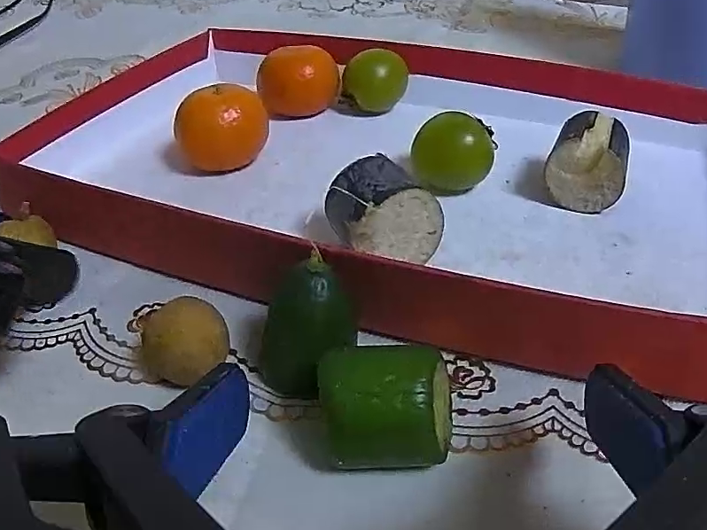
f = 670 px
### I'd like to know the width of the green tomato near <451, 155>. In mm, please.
35 mm.

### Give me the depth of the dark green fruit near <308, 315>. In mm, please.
179 mm.

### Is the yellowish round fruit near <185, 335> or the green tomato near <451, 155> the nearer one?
The yellowish round fruit.

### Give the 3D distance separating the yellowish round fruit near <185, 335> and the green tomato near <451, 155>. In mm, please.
137 mm.

